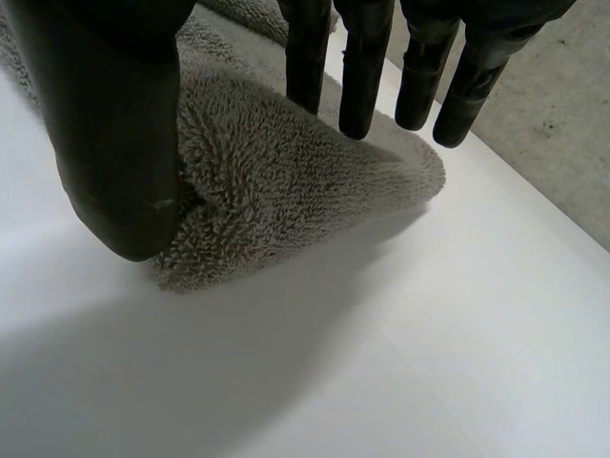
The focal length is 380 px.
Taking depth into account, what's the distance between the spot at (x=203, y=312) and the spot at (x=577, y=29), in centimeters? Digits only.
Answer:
65.0
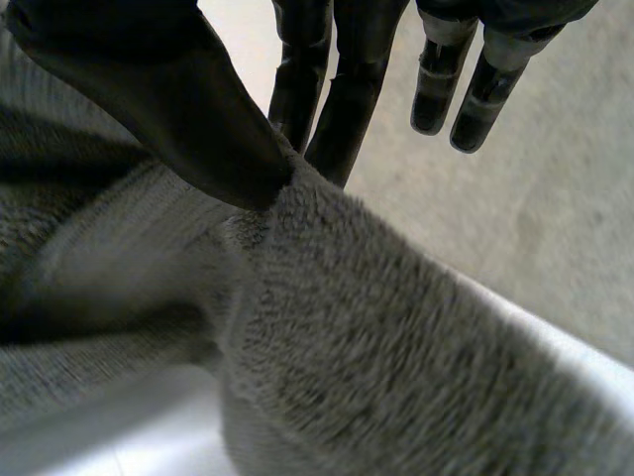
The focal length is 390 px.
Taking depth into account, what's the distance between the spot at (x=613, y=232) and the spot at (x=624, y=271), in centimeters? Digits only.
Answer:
4.9
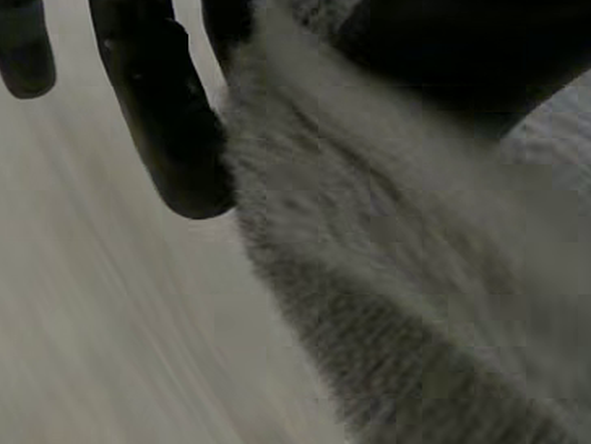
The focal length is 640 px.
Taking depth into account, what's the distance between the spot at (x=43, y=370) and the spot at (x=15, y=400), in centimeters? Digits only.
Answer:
3.4
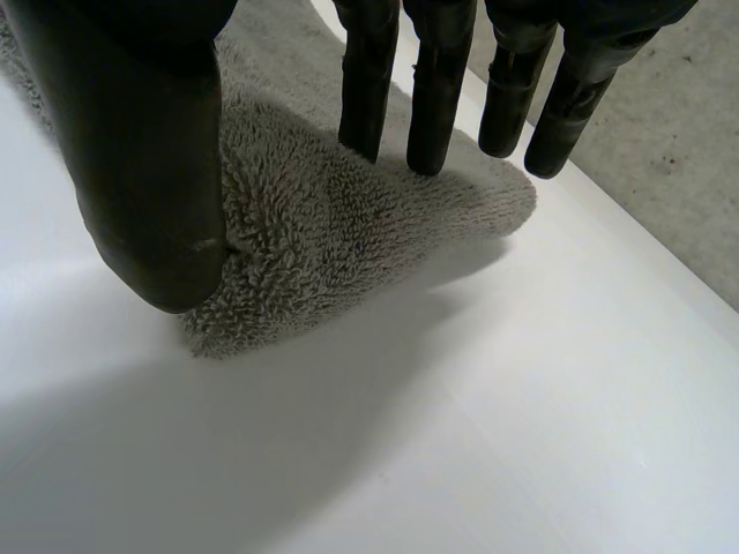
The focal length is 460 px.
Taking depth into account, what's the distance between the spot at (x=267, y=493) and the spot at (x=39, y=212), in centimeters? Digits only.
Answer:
10.6
